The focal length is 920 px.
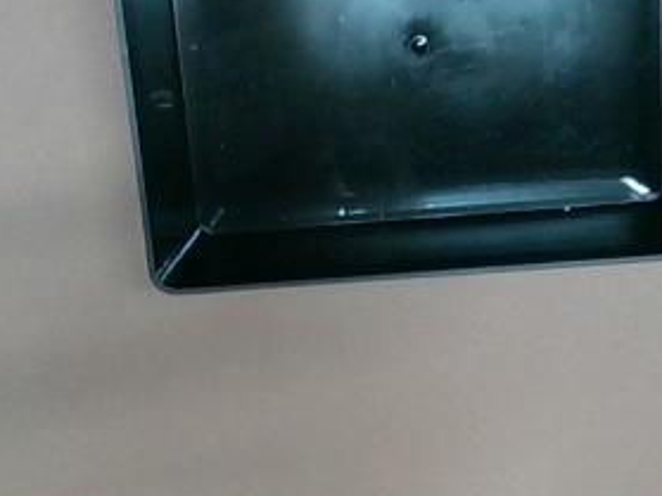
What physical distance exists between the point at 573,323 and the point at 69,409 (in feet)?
1.145

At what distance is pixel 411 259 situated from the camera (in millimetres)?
532

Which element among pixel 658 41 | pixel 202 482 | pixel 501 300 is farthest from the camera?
pixel 202 482

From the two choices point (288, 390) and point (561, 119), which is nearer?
point (561, 119)

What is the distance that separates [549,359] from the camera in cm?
61.6

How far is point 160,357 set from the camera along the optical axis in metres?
0.630

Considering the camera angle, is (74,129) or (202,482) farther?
(202,482)

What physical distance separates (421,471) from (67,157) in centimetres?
32.0

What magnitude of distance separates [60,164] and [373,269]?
0.740ft

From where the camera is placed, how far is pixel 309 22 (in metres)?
0.570

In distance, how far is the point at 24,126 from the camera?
59.5 centimetres

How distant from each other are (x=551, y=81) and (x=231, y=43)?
0.202 m

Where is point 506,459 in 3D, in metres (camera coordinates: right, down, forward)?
(0.121, 0.145, 0.635)

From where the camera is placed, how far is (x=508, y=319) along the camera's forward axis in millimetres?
611

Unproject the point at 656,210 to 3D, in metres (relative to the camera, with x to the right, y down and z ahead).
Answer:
(0.202, -0.024, 0.567)

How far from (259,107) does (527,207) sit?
18.4cm

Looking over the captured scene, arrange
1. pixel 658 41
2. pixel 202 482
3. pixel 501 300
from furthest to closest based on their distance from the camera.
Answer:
pixel 202 482
pixel 501 300
pixel 658 41

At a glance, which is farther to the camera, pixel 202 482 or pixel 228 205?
pixel 202 482

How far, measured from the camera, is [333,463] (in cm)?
64.2

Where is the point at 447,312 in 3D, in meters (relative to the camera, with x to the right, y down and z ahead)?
(0.077, 0.042, 0.612)

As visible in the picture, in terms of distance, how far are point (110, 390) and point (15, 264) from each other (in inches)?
4.22

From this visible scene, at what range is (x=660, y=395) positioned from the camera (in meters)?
0.618

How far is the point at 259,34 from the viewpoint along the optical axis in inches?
22.59
